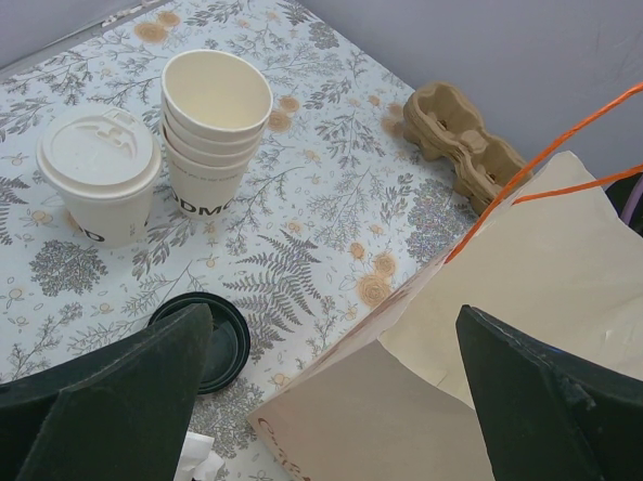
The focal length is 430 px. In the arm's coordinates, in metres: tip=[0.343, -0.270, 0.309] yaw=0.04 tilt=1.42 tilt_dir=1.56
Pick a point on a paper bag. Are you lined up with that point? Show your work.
Paper bag: pixel (374, 432)
Going straight down, the gripper lands at: (228, 435)
Gap right in the picture ≈ 0.054 m
Gap up in the picture ≈ -0.023 m
Picture right, in the arm's axes = (cos(yaw), sin(yaw)) = (cos(0.04), sin(0.04)) = (0.999, 0.040)
Picture up, in the arm's axes = (-sin(yaw), cos(yaw)) = (-0.040, 0.999)
Move = gap right × picture right + gap up × picture up = 0.054 × (0.999, 0.040) + (-0.023) × (-0.040, 0.999) = (0.055, -0.021) m
New position = tip + move = (0.343, -0.270) + (0.055, -0.021) = (0.398, -0.291) m
Distance to move = √(0.055² + (-0.021)²) = 0.059 m
Lined up (within 0.02 m)? 0.059 ≥ 0.02, so no
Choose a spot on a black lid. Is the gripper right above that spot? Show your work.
Black lid: pixel (230, 341)
Going straight down, the gripper lands at: (228, 435)
Gap right in the picture ≈ -0.011 m
Gap up in the picture ≈ 0.080 m
Picture right, in the arm's axes = (cos(yaw), sin(yaw)) = (cos(0.04), sin(0.04)) = (0.999, 0.040)
Picture up, in the arm's axes = (-sin(yaw), cos(yaw)) = (-0.040, 0.999)
Move = gap right × picture right + gap up × picture up = -0.011 × (0.999, 0.040) + 0.080 × (-0.040, 0.999) = (-0.014, 0.079) m
New position = tip + move = (0.343, -0.270) + (-0.014, 0.079) = (0.329, -0.191) m
Distance to move = √((-0.014)² + 0.079²) = 0.080 m
Lined up (within 0.02 m)? 0.080 ≥ 0.02, so no
